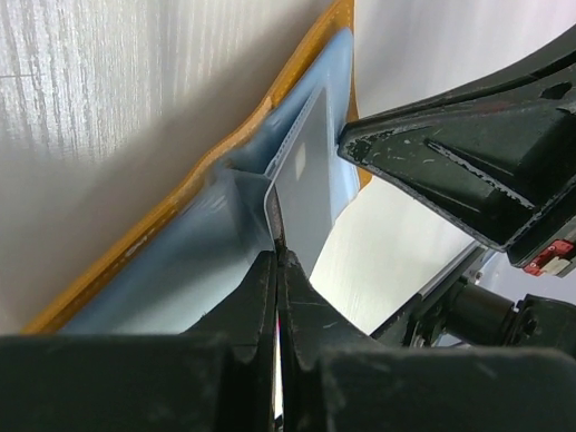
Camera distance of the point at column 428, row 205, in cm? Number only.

18.7

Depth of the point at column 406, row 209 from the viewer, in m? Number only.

0.307

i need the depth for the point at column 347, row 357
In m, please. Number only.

0.033

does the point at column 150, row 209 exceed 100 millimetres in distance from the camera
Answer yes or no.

Yes.

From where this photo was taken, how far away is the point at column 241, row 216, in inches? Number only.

5.4

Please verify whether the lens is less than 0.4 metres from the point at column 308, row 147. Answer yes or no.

Yes.

